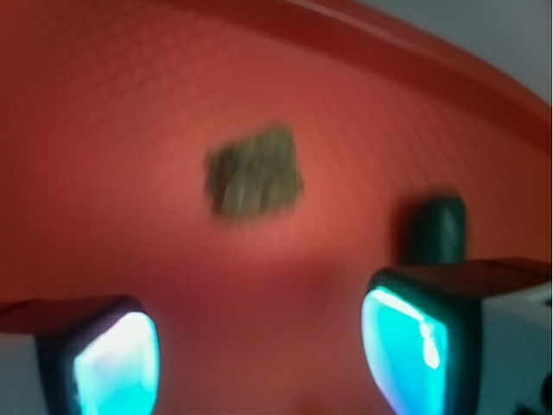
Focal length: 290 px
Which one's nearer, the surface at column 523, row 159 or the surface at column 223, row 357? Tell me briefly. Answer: Looks like the surface at column 223, row 357.
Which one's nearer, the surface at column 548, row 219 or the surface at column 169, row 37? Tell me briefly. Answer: Looks like the surface at column 169, row 37.
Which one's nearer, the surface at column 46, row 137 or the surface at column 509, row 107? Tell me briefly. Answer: Looks like the surface at column 46, row 137.
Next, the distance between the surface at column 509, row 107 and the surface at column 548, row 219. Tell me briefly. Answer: Approximately 0.063 metres.
